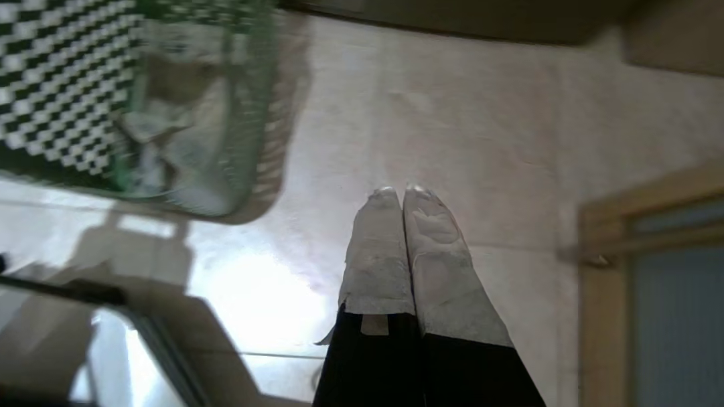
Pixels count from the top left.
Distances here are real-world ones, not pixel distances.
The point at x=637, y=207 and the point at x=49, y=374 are 703 mm apart.
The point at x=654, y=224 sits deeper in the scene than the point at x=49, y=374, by 183 mm.
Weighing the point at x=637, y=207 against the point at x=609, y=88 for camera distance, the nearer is the point at x=637, y=207.
